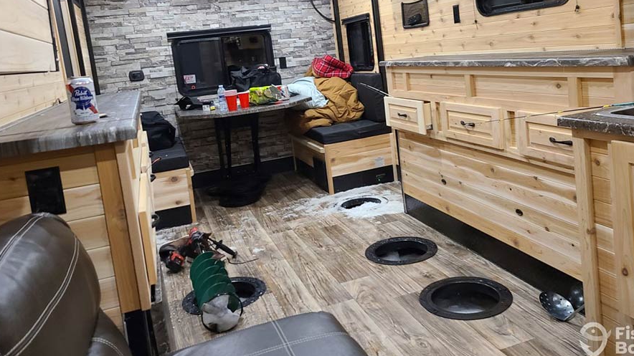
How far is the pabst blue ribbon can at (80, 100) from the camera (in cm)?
165.4
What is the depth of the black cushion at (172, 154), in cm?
429.3
